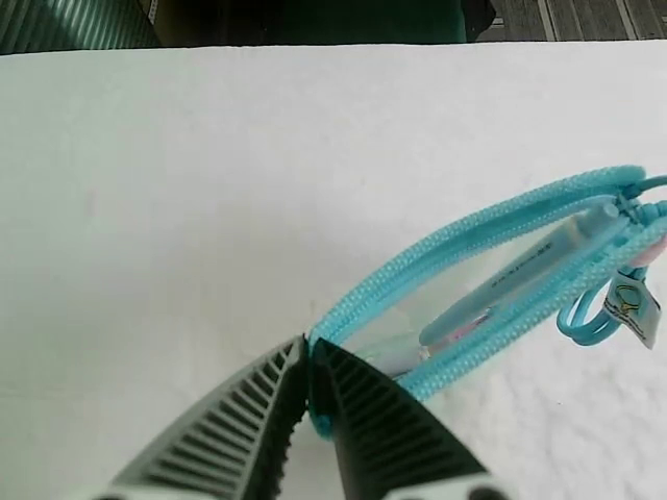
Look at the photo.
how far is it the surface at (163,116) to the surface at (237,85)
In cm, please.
The distance is about 6.7 cm.
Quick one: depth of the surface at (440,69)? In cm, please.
I'd say 40.2 cm.
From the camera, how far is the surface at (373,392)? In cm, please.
10.5 cm or so.
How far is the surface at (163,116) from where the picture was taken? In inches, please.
Depth: 15.5 in.
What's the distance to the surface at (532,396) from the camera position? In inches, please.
Roughly 12.3 in from the viewpoint.
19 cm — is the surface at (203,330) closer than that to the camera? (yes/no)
no
